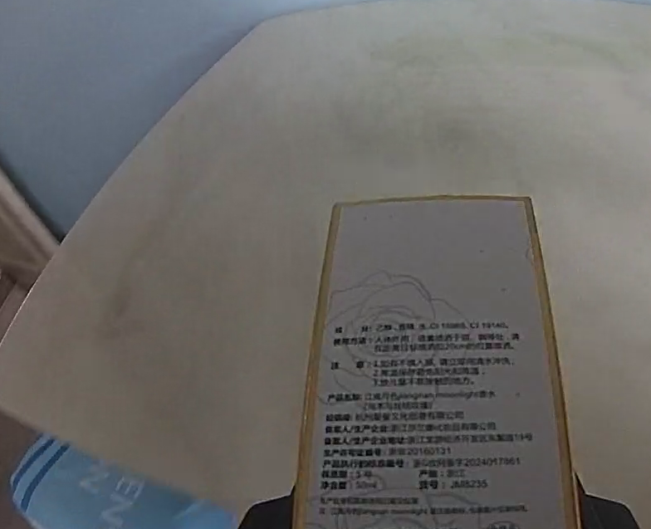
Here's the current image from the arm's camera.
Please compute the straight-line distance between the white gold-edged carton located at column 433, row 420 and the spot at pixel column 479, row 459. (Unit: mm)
11 millimeters
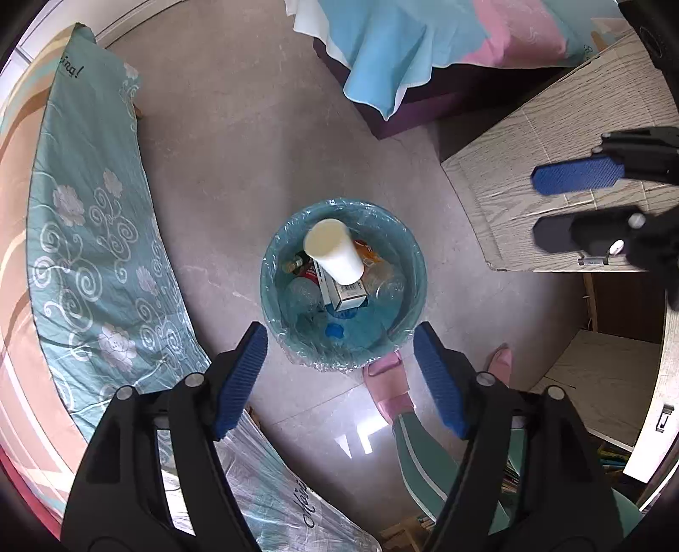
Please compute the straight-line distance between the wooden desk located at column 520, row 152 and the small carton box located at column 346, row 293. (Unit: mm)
450 millimeters
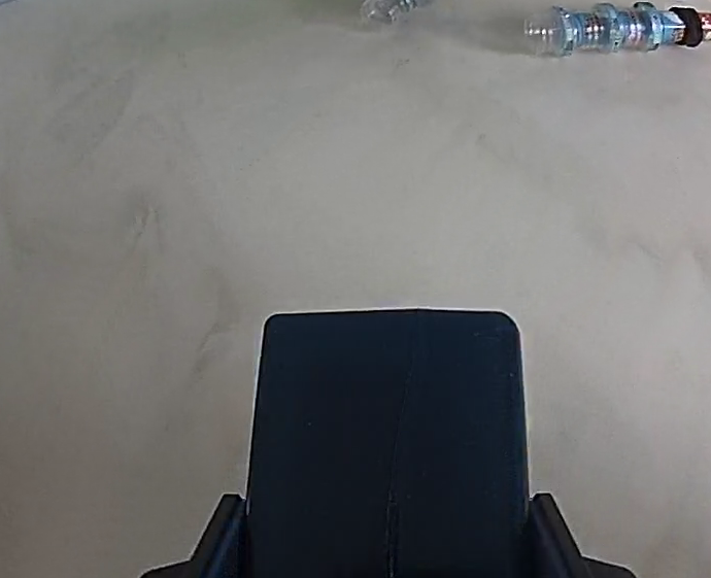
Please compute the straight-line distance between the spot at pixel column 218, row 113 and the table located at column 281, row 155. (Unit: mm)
60 millimeters
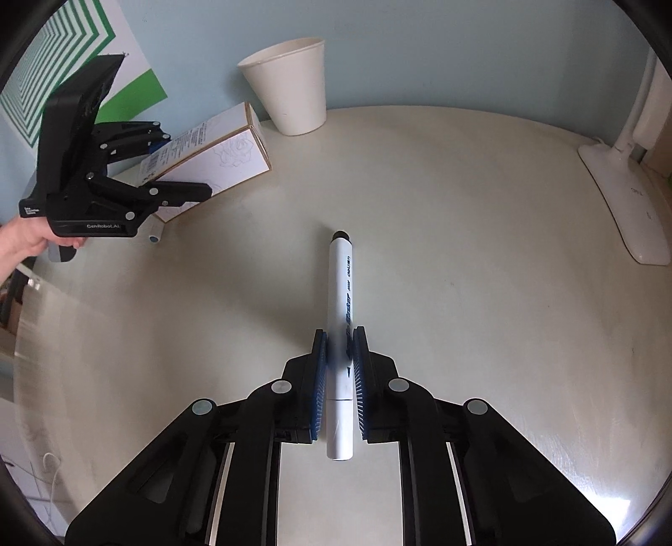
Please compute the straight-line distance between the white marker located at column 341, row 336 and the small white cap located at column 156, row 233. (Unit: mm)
212 millimeters
